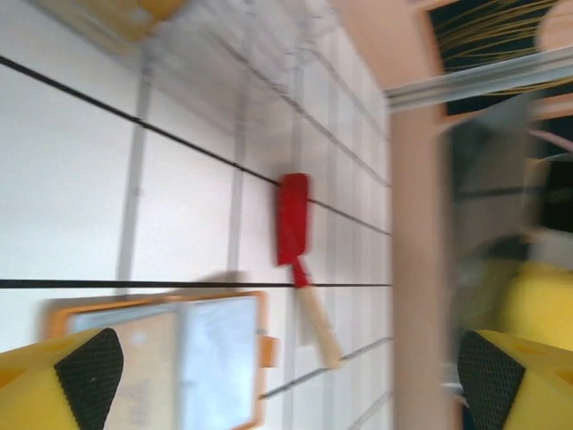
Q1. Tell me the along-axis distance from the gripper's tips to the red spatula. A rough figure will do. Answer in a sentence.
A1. Along the gripper's pointing direction, the red spatula lies ahead of the fingertips by 262 millimetres.

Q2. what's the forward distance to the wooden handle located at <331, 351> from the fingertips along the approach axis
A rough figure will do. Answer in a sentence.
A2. The forward distance from the fingertips along the approach axis to the wooden handle located at <331, 351> is 192 millimetres.

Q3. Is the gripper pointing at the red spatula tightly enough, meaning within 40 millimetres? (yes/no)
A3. no

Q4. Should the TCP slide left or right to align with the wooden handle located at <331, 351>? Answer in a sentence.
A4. Aligning the TCP with the wooden handle located at <331, 351> requires a shift to the right.

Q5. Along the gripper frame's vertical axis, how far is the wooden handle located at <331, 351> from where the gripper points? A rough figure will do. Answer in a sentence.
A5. In the wrist camera image, the vertical offset of the wooden handle located at <331, 351> from the gripper's pointing line is 209 millimetres down.

